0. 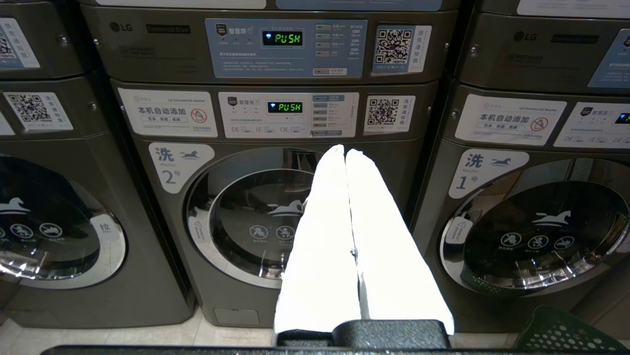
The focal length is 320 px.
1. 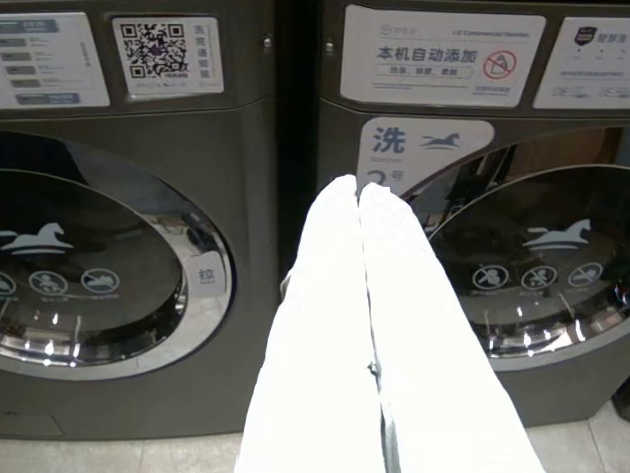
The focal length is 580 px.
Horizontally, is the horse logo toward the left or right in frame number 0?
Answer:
Left
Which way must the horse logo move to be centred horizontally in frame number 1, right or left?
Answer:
Left
